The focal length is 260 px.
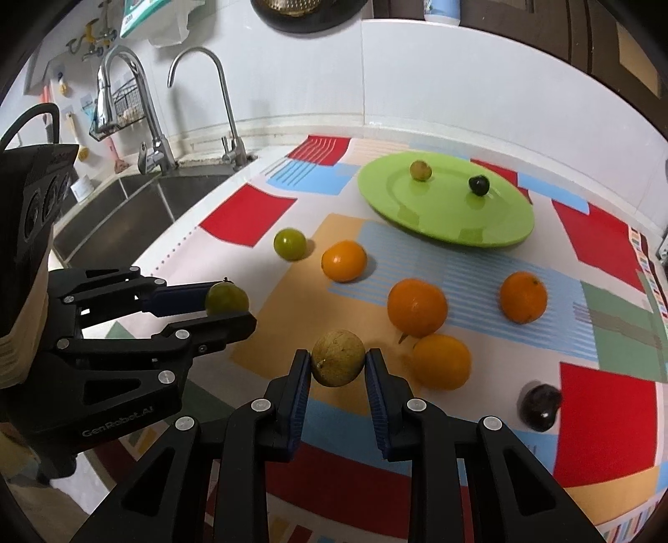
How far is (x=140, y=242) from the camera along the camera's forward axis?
33.2 centimetres

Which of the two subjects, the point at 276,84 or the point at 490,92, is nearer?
the point at 490,92

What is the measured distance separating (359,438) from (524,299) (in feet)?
0.481

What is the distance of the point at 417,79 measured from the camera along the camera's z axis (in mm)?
296

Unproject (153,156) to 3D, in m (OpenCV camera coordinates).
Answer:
(-0.454, -0.324, 0.452)

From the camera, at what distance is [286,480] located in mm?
113

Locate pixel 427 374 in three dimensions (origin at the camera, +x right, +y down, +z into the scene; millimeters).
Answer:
(51, 49, 134)

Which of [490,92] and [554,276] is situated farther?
[490,92]

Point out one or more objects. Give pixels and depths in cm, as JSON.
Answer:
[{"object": "dark fruit", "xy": [540, 407], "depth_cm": 10.5}, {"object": "steel sink", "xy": [125, 209], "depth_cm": 45.4}, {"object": "tan round fruit", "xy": [338, 358], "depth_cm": 10.9}, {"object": "green fruit", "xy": [289, 243], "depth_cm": 21.4}]

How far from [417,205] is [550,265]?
0.168 metres

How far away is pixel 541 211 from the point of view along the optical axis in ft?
0.901

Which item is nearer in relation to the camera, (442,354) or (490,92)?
(442,354)

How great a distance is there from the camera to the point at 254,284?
211 millimetres

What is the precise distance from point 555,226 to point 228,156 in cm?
53.8

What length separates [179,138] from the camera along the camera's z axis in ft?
1.761

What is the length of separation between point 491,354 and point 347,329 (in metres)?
0.106

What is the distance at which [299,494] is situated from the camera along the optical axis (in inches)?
4.24

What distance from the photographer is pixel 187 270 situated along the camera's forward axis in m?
0.225
